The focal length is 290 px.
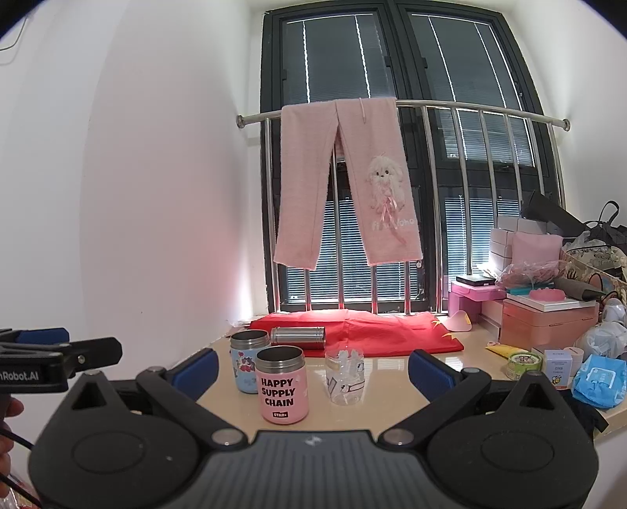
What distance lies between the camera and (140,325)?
0.575m

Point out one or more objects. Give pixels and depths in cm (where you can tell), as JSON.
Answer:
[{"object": "beige tabletop", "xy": [392, 392], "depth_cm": 52.0}, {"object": "red cloth", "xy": [376, 333], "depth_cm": 84.5}, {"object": "blue cartoon cup", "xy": [247, 360]}, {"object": "clear glass", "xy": [345, 376]}, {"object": "pink cup", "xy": [282, 390], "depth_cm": 40.9}, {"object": "steel cup", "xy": [299, 338], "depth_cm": 78.7}]

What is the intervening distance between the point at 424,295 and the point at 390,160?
569 millimetres

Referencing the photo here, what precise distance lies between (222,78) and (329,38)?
0.669m

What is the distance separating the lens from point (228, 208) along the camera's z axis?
105.1cm

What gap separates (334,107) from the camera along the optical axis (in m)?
0.994

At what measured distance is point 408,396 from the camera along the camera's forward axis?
49.3 cm

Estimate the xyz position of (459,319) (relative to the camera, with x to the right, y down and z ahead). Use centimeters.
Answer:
(47.9, 12.9, 88.6)

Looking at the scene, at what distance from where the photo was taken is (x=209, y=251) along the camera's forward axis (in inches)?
35.95

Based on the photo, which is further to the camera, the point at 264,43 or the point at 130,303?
the point at 264,43

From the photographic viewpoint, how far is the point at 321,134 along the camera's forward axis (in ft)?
3.318

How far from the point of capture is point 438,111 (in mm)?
1039

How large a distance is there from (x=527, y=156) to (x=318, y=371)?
130.6 cm

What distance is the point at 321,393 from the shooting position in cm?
53.9

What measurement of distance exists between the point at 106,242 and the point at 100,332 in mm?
180

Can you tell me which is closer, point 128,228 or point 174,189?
point 128,228

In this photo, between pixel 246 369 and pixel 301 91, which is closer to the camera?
pixel 246 369

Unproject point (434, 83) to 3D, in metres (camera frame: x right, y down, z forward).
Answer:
(0.564, -0.943, 1.064)
